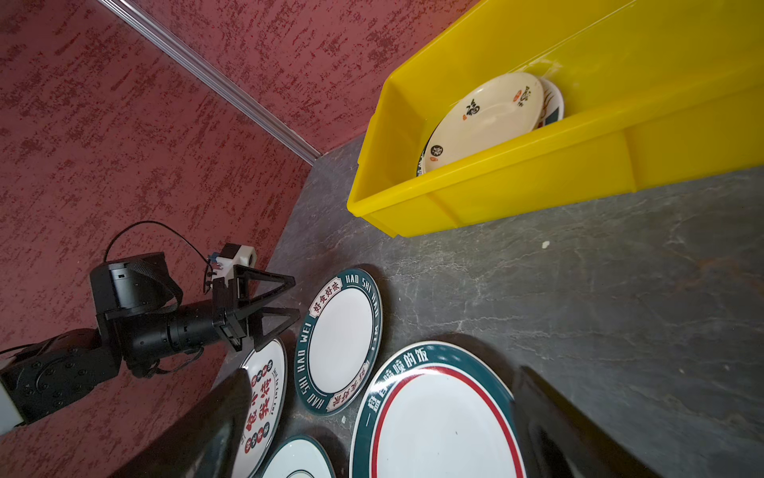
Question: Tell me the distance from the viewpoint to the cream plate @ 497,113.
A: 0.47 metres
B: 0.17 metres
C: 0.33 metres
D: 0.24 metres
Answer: C

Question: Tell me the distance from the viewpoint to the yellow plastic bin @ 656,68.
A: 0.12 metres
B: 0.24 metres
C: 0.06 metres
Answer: B

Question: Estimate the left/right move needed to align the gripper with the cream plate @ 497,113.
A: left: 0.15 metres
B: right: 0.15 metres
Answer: B

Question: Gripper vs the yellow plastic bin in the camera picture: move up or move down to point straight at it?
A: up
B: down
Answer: A

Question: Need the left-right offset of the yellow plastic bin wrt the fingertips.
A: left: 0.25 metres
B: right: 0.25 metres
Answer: B

